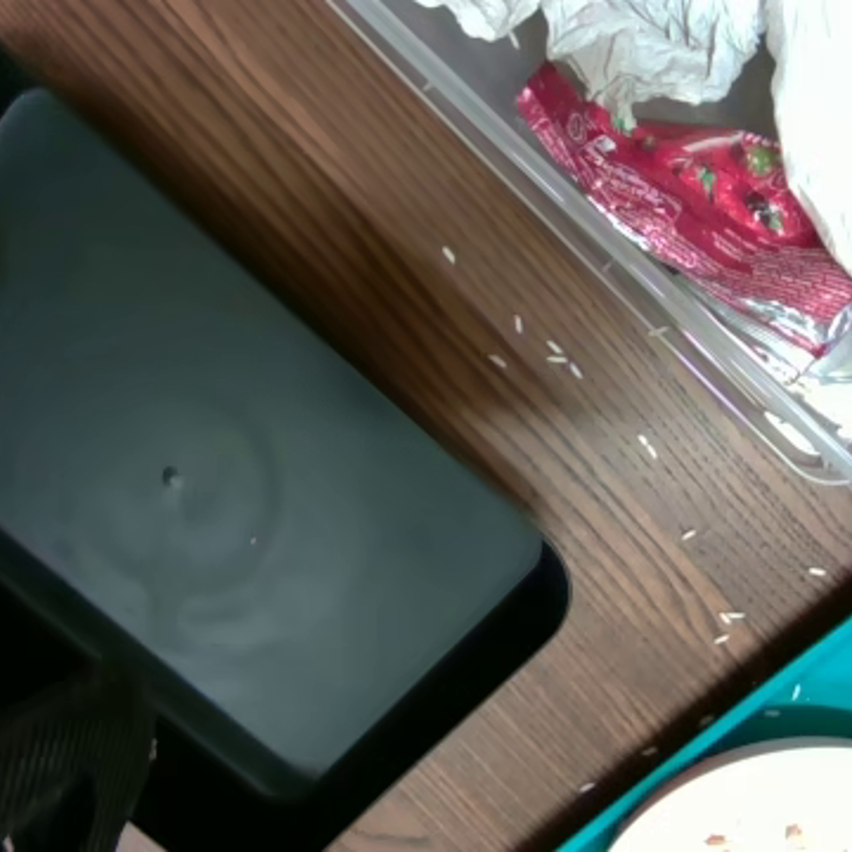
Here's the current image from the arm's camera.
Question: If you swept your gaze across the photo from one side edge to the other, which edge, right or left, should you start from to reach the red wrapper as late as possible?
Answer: Left.

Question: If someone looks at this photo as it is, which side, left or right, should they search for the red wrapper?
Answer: Right.

